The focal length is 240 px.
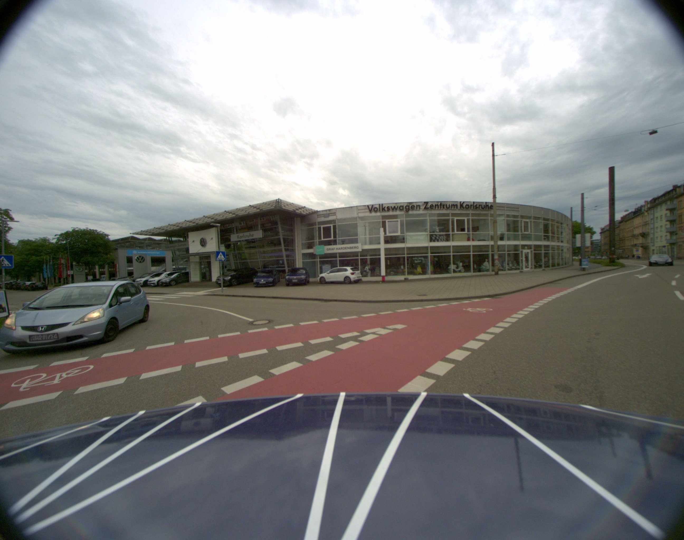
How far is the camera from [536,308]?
27.7ft

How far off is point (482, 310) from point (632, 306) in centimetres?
456

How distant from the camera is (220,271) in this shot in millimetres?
27338

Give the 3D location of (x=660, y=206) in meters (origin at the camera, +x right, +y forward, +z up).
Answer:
(84.15, 63.67, 17.56)

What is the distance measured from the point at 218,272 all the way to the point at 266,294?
1414cm

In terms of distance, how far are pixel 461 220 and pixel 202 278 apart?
31.2 metres

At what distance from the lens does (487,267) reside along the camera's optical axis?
25.1m

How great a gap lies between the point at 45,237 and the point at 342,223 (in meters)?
83.1

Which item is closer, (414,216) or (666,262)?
(414,216)

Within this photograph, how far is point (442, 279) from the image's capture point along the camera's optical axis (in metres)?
20.9

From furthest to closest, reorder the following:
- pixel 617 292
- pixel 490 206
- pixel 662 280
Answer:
pixel 490 206
pixel 662 280
pixel 617 292

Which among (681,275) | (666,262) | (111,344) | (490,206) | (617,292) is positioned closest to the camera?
(111,344)

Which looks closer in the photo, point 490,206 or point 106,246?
point 490,206

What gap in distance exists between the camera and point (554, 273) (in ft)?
74.3

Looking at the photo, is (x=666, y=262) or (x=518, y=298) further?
(x=666, y=262)

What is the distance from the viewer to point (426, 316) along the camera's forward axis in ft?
25.9

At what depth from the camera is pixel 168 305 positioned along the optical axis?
43.9 feet

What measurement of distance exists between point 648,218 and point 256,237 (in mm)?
109745

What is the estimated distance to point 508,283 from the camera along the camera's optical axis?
16.2 meters

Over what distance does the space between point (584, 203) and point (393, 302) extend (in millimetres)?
26682

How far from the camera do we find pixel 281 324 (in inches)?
294

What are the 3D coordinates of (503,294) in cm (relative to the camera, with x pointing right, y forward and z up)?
(788, 1178, -107)

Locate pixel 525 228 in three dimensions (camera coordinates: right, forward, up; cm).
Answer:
(2134, 2812, 514)
